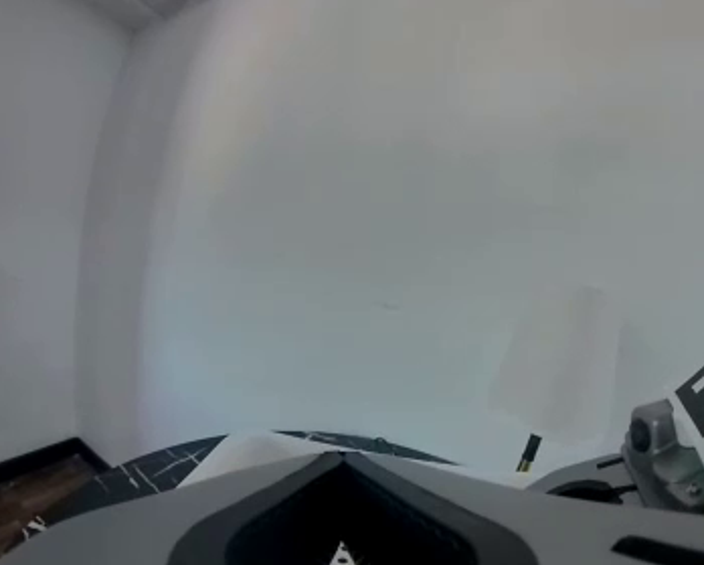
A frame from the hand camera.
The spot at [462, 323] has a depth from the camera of 59 centimeters.
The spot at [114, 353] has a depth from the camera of 96 centimeters.
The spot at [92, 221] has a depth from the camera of 102 centimeters.
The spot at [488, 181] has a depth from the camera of 58 centimeters.
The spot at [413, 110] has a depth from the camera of 62 centimeters.
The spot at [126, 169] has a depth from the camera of 94 centimeters.
